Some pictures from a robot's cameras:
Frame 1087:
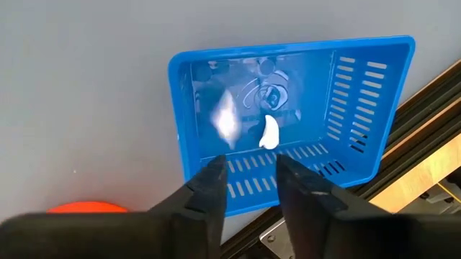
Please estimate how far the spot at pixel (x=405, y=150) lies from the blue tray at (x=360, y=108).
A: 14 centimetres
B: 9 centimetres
A
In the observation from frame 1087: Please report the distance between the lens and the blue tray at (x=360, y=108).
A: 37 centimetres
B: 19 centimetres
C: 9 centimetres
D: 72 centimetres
B
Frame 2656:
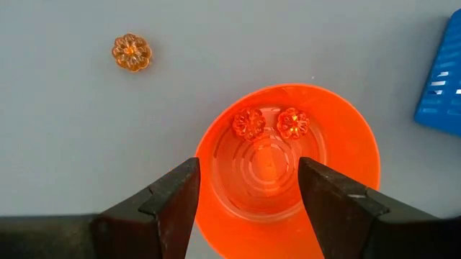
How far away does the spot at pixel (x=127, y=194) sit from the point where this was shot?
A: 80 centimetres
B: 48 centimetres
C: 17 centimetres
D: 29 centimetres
C
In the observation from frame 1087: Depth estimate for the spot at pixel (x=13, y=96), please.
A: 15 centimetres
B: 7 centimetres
A
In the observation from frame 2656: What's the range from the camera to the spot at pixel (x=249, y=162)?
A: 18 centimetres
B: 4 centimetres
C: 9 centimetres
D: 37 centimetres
A
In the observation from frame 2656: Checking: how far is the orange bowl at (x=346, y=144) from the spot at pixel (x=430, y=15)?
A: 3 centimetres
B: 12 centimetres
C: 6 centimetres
B
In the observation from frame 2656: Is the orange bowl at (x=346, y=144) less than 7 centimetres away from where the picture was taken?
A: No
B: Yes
A
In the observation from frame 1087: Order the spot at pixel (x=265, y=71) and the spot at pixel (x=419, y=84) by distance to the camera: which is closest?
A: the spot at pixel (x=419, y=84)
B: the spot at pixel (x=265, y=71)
B
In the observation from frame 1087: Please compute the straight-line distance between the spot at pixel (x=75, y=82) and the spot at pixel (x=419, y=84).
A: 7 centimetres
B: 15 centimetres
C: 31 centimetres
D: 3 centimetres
C
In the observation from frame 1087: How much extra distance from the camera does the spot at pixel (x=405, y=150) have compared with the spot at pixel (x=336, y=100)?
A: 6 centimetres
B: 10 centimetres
A
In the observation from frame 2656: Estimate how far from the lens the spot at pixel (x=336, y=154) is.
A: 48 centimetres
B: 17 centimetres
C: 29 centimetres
B
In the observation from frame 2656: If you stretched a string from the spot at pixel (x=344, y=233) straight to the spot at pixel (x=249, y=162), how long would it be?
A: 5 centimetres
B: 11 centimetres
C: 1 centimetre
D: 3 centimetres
B
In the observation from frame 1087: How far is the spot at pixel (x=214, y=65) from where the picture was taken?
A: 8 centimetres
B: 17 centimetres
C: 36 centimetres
B
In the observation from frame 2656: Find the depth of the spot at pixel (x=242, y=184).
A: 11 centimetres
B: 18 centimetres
B
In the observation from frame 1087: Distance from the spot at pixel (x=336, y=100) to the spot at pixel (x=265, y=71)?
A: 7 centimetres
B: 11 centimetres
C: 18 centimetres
A
